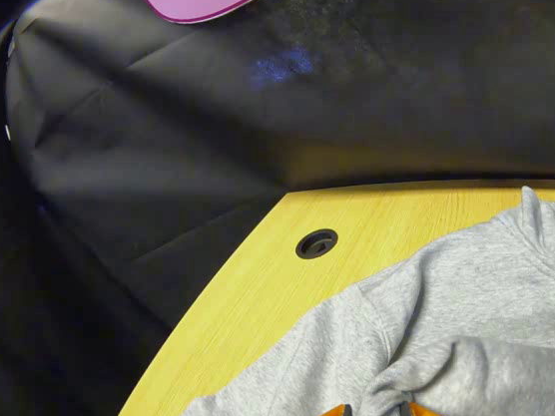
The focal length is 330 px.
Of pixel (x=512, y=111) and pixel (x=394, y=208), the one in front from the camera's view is pixel (x=512, y=111).
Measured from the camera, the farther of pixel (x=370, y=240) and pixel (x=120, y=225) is pixel (x=120, y=225).
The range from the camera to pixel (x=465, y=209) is 32.7 cm.
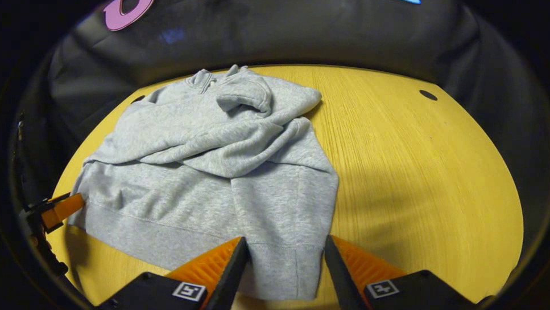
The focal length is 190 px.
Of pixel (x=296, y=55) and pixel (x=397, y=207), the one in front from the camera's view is pixel (x=397, y=207).
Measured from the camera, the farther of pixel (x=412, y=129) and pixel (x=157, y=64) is pixel (x=157, y=64).
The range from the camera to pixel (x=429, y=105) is 30.6 cm.
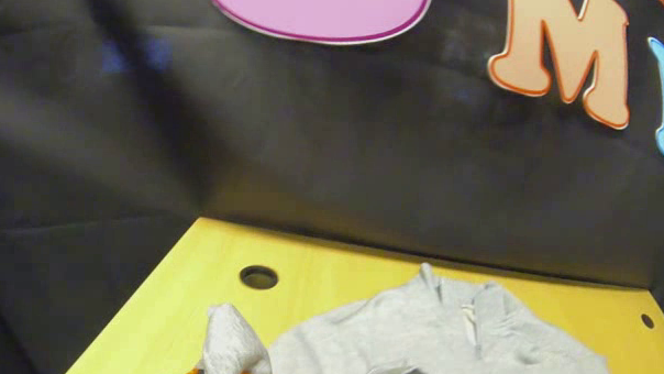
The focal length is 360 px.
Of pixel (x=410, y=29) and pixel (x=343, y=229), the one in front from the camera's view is pixel (x=410, y=29).
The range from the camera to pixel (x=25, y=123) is 35.1 cm.
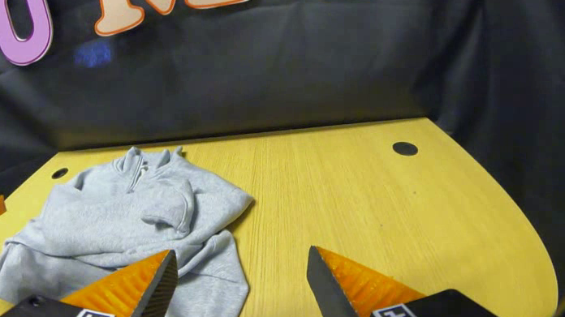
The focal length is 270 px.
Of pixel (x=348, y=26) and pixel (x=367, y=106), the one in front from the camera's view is pixel (x=348, y=26).
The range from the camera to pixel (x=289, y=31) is 49.9 cm.
